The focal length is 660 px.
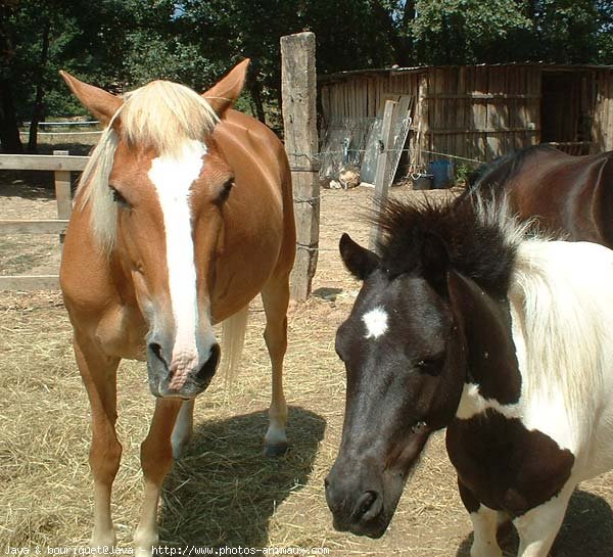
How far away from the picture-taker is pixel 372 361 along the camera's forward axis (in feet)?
5.64

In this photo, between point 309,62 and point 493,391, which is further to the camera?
point 309,62

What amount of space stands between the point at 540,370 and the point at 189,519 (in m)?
1.88

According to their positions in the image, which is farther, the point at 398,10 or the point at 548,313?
the point at 398,10

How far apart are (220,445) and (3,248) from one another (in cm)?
552

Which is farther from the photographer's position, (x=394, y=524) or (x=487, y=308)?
(x=394, y=524)

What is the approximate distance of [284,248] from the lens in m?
4.16

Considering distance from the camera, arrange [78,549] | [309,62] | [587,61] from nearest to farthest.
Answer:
[78,549] → [309,62] → [587,61]

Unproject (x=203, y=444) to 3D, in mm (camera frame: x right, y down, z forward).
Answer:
(-596, 961, 3832)

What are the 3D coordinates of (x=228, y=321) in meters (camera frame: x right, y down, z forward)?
(-0.46, 0.25, 3.90)

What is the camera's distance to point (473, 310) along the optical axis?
74.3 inches

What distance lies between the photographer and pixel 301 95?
5.81m

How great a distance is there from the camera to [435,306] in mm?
1770

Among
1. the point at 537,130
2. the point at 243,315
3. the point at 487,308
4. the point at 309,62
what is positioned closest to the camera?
the point at 487,308

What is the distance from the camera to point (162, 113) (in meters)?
2.18

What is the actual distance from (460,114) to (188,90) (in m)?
14.1

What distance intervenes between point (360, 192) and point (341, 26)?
6594mm

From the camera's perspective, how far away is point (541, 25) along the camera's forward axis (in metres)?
18.6

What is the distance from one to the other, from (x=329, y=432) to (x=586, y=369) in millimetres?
2119

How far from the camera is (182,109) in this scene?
2.23m

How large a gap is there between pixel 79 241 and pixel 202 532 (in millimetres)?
1436

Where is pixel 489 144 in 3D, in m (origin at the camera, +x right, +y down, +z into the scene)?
(4.44, -3.24, 15.99)

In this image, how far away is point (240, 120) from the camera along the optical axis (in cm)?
431
